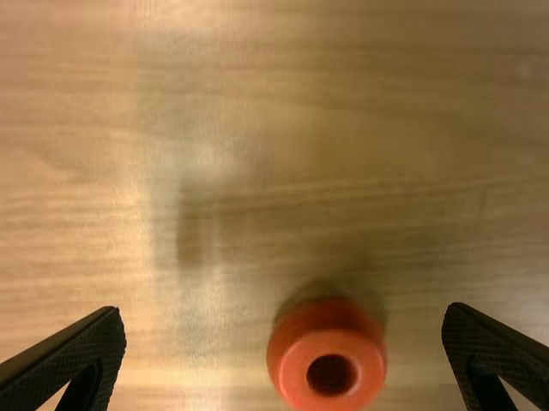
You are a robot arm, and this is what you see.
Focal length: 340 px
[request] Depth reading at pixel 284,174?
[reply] 4.6 inches
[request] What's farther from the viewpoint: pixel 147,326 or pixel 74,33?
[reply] Pixel 147,326
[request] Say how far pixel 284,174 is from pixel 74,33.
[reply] 3.1 inches
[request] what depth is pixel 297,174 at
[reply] 4.6 inches
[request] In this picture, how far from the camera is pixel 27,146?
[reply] 4.4 inches
